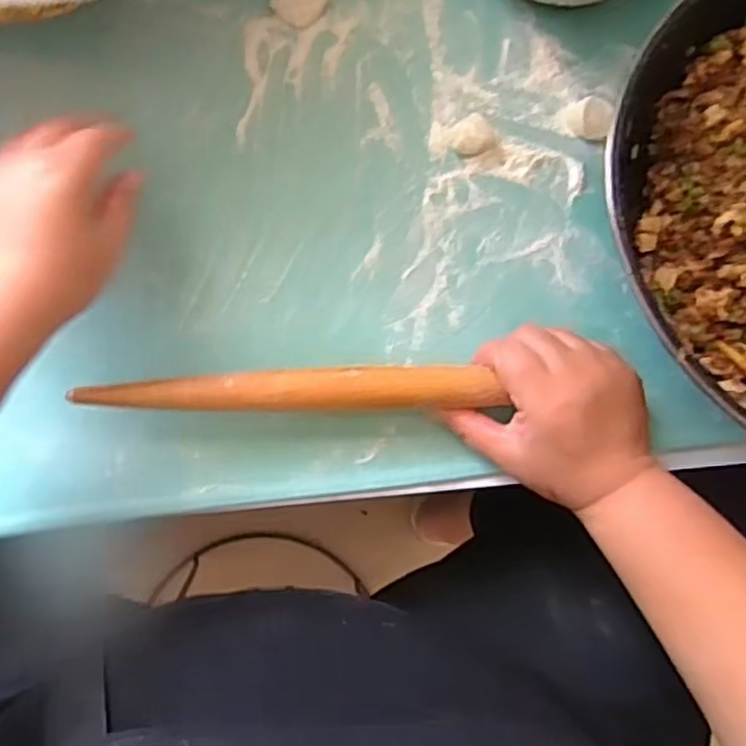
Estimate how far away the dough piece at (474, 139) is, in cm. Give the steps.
Endpoints: (449, 150), (492, 126)
Actual span ≈ 3.2 cm
Apparent span = sqrt((492 - 449)^2 + (150 - 126)^2) = 49 px
Focal length ≈ 690 px
Distance from the camera = focal length * actual span / apparent span = 690 * 3.2 / 49 = 45.1 cm
